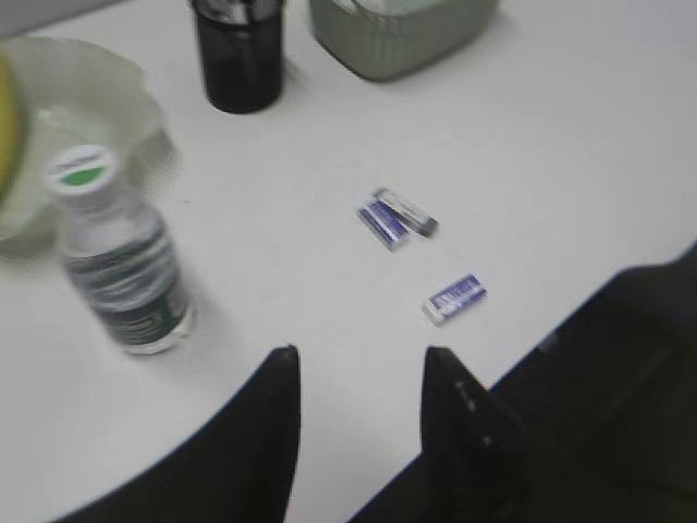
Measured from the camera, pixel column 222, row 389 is 36.7 centimeters away.
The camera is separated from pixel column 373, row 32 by 48.3 centimeters.
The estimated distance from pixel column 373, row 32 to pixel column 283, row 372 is 43.8 centimeters.
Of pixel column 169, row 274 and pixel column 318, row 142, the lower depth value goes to pixel column 169, row 274.
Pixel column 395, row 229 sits 43.6 centimeters from the camera.
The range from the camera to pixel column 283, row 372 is 10.2 centimeters.
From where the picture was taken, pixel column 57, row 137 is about 47.4 centimeters away.
